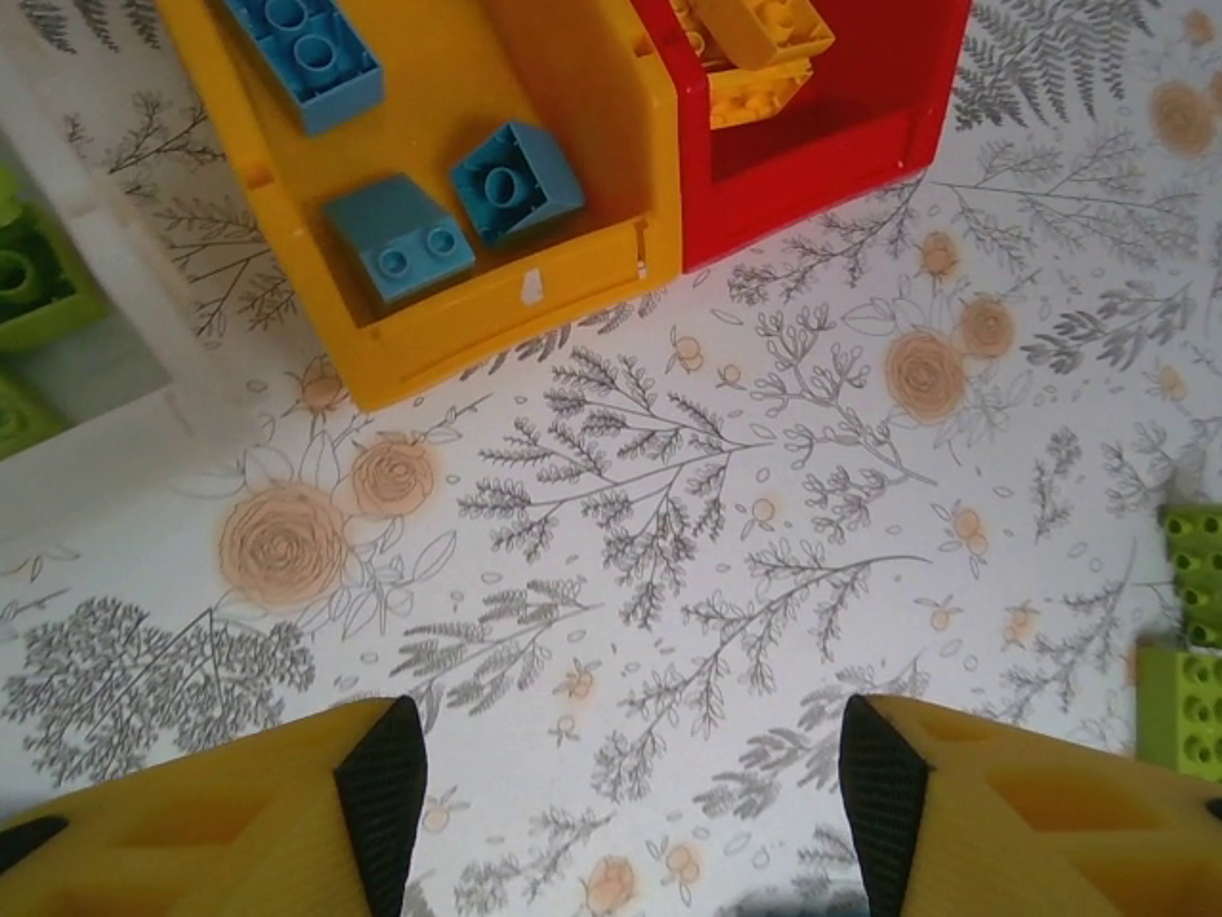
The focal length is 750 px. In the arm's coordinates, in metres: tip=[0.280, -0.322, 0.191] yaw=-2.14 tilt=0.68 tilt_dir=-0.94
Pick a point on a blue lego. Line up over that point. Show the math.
Blue lego: at (516, 182)
Going straight down, the gripper lands at: (491, 643)
Offset right in the image: about 0.003 m
Offset up in the image: about 0.155 m
Image right, in the arm's axes = (cos(yaw), sin(yaw)) = (cos(-2.14), sin(-2.14)) = (-0.539, -0.842)
Image up, in the arm's axes = (-sin(yaw), cos(yaw)) = (0.842, -0.539)
Move = offset right * image right + offset up * image up = 0.003 * (-0.539, -0.842) + 0.155 * (0.842, -0.539) = (0.129, -0.086) m
Target = tip + move = (0.280, -0.322) + (0.129, -0.086) = (0.409, -0.408) m
Length of the move = sqrt(0.129^2 + (-0.086)^2) = 0.155 m
Lined up before moving (within 0.02 m)? 0.155 >= 0.02, so no
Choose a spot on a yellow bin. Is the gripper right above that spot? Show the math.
Yellow bin: at (575, 67)
Going straight down, the gripper lands at: (491, 643)
Offset right in the image: about 0.019 m
Offset up in the image: about 0.185 m
Image right, in the arm's axes = (cos(yaw), sin(yaw)) = (cos(-2.14), sin(-2.14)) = (-0.539, -0.842)
Image up, in the arm's axes = (-sin(yaw), cos(yaw)) = (0.842, -0.539)
Move = offset right * image right + offset up * image up = 0.019 * (-0.539, -0.842) + 0.185 * (0.842, -0.539) = (0.146, -0.116) m
Target = tip + move = (0.280, -0.322) + (0.146, -0.116) = (0.426, -0.438) m
Length of the move = sqrt(0.146^2 + (-0.116)^2) = 0.186 m
Lined up (within 0.02 m)? 0.186 >= 0.02, so no
